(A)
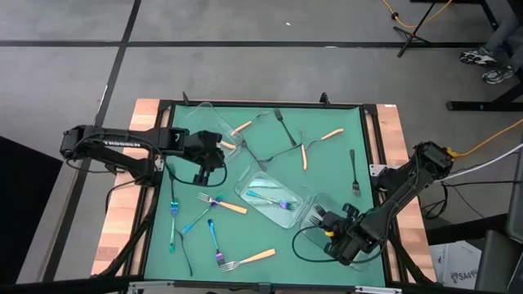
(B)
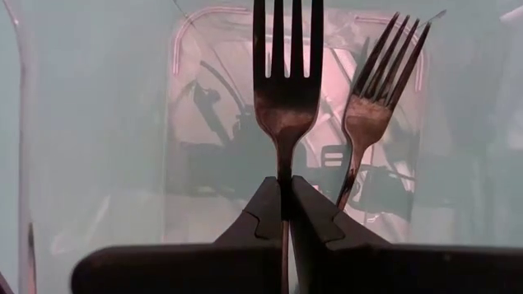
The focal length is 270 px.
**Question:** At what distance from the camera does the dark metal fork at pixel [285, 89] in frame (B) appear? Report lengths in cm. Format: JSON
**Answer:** {"result_cm": 10.0}

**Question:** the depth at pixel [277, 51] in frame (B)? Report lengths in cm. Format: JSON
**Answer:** {"result_cm": 9.9}

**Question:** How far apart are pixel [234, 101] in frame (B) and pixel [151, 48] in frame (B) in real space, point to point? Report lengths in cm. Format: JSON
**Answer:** {"result_cm": 5.8}

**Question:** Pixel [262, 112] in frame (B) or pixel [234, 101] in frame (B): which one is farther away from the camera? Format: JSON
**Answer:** {"result": "pixel [234, 101] in frame (B)"}

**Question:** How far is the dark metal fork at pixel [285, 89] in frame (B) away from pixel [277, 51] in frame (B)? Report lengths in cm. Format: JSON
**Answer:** {"result_cm": 1.4}

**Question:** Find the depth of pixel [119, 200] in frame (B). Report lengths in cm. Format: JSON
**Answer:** {"result_cm": 16.6}

